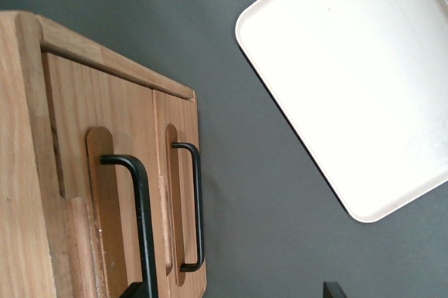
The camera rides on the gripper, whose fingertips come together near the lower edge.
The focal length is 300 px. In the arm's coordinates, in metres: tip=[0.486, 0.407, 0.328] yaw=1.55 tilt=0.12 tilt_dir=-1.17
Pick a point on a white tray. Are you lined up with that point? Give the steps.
White tray: pixel (381, 84)
Spot straight below the gripper: (267, 181)
Offset right in the image ~ 0.173 m
Offset up in the image ~ 0.149 m
Image right, in the arm's axes = (cos(yaw), sin(yaw)) = (cos(1.55), sin(1.55)) = (0.021, 1.000)
Image up, in the arm's axes = (-sin(yaw), cos(yaw)) = (-1.000, 0.021)
Move = offset right * image right + offset up * image up = 0.173 * (0.021, 1.000) + 0.149 * (-1.000, 0.021) = (-0.145, 0.176) m
New position = tip + move = (0.486, 0.407) + (-0.145, 0.176) = (0.341, 0.583) m
Distance to move = sqrt((-0.145)**2 + 0.176**2) = 0.228 m
Lined up (within 0.02 m)? 0.228 >= 0.02, so no
